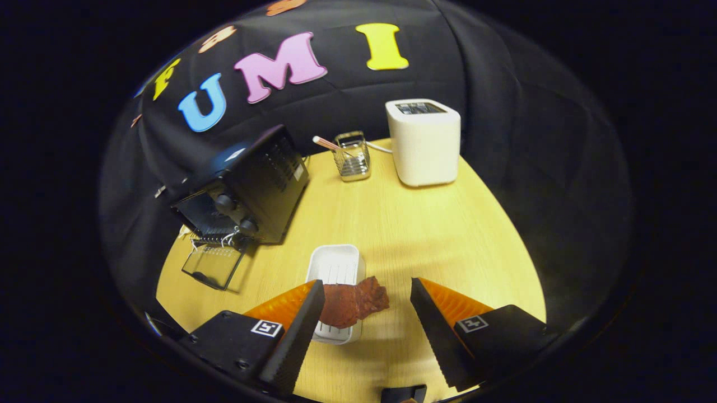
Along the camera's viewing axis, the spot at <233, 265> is 0.314 meters out.
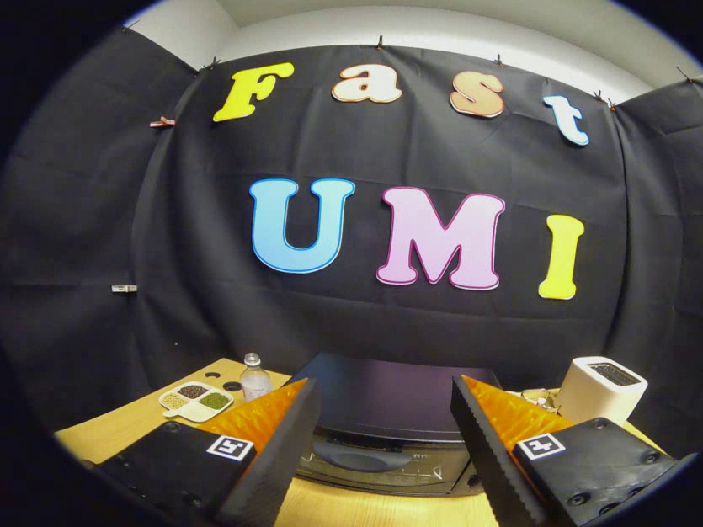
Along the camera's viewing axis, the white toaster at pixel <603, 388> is 0.305 meters out.
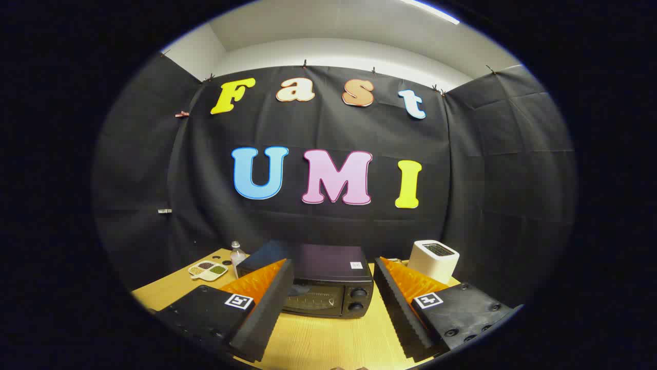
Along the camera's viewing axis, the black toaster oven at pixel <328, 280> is 0.313 meters out.
